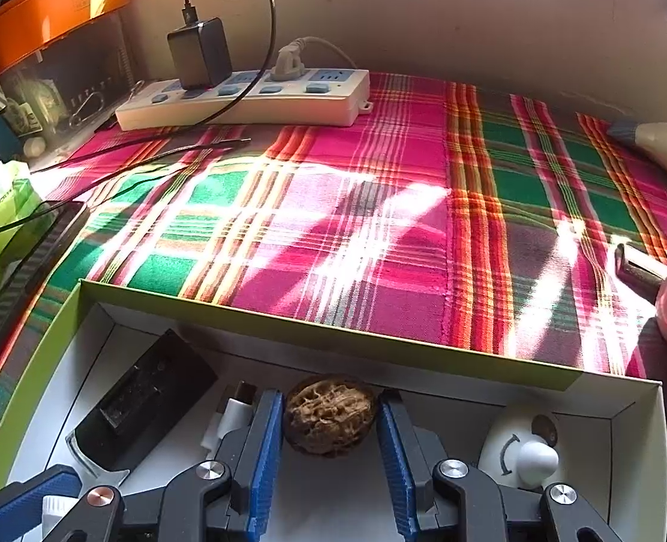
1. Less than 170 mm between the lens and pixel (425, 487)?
Yes.
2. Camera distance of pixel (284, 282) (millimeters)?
Approx. 172 mm.
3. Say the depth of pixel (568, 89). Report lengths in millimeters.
Approx. 317 mm.
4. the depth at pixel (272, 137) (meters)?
Approx. 0.27 m.
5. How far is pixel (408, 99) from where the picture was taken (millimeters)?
Approx. 306 mm.
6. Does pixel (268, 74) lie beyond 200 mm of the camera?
Yes.
